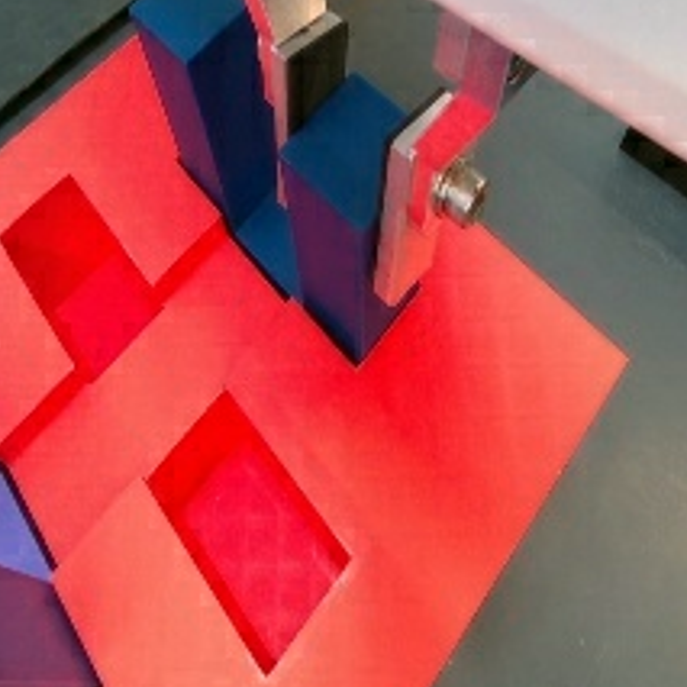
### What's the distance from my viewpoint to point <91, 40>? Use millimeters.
315 mm

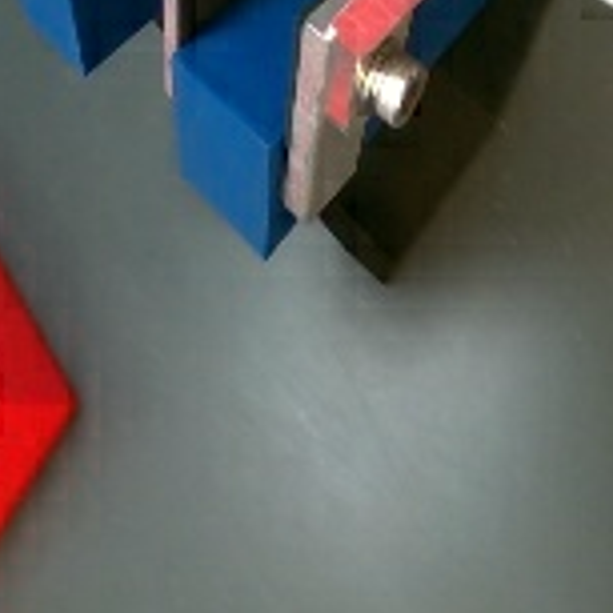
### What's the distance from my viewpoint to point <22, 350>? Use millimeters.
258 mm

